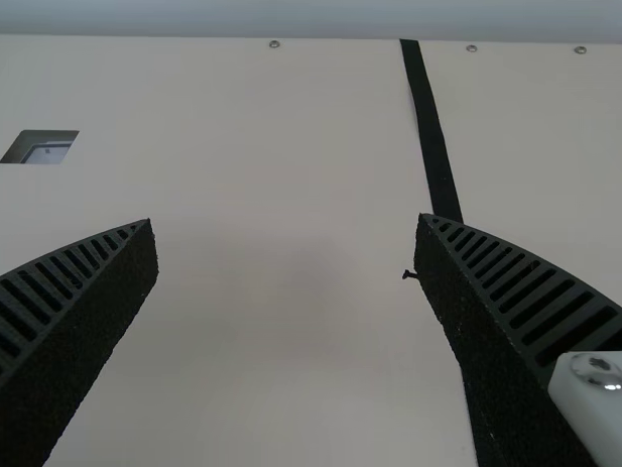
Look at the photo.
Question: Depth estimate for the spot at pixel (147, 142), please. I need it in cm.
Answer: In this image, the depth of the spot at pixel (147, 142) is roughly 40 centimetres.

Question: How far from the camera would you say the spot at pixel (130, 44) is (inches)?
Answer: The camera is separated from the spot at pixel (130, 44) by 20 inches.

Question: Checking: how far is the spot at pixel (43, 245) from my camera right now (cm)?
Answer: From the viewpoint of this photo, the spot at pixel (43, 245) is 32 centimetres away.

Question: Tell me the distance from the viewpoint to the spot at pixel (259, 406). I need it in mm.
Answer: Along the camera's viewing axis, the spot at pixel (259, 406) is 248 millimetres out.

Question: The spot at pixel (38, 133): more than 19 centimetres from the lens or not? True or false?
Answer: True

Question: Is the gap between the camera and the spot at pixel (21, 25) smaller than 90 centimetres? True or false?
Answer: True

